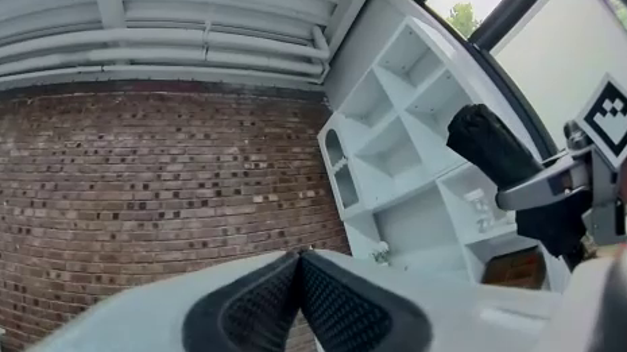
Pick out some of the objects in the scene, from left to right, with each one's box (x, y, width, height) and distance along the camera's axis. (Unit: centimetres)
white shelf unit: [320, 18, 221, 264]; 115.0 cm
white flower plant: [369, 241, 22, 25]; 99.9 cm

